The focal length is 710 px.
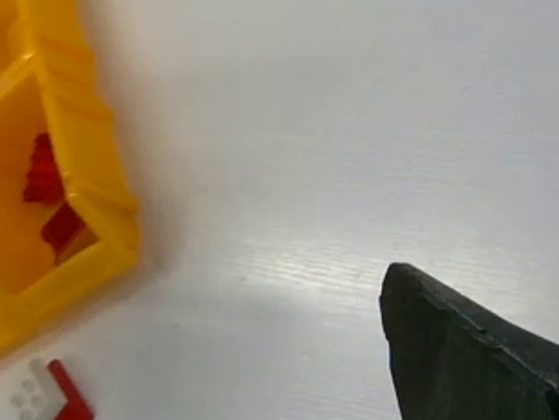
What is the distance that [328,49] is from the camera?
1.629 feet

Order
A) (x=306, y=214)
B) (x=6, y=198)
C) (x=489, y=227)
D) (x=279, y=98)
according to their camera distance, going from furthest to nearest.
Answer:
1. (x=6, y=198)
2. (x=279, y=98)
3. (x=306, y=214)
4. (x=489, y=227)

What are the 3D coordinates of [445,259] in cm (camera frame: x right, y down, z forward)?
(9.4, 2.8, 42.3)

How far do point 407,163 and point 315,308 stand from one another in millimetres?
107

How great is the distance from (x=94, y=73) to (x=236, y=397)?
31.5 centimetres

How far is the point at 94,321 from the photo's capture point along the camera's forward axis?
55.4 centimetres

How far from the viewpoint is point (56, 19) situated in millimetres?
595

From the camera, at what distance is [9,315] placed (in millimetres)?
544

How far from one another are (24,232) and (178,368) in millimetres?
190

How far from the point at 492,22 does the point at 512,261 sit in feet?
0.476

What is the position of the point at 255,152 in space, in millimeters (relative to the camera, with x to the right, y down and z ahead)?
(-18, -41, 509)

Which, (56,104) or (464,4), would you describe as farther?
(56,104)

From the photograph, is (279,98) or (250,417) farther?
(279,98)

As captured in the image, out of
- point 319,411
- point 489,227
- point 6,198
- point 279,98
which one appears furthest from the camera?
point 6,198

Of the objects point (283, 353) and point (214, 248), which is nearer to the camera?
point (283, 353)

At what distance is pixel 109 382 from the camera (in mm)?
534

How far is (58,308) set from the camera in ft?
1.791

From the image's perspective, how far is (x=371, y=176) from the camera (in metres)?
0.459

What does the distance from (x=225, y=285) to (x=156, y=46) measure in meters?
0.219

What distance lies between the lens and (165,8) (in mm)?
591

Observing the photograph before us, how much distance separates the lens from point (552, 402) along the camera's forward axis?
0.269ft

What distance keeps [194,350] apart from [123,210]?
0.120m

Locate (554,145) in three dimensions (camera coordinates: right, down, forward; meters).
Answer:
(0.149, -0.035, 0.407)
